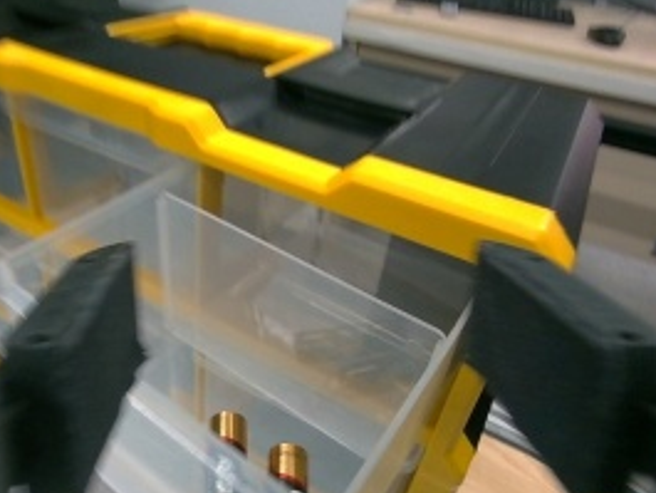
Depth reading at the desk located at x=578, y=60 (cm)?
about 116.1 centimetres

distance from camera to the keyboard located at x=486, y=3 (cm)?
about 136.2 centimetres

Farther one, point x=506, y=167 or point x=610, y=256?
point x=610, y=256

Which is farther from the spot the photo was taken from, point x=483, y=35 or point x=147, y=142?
point x=483, y=35

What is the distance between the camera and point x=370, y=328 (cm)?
about 17.5 centimetres

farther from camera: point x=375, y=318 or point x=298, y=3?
point x=298, y=3

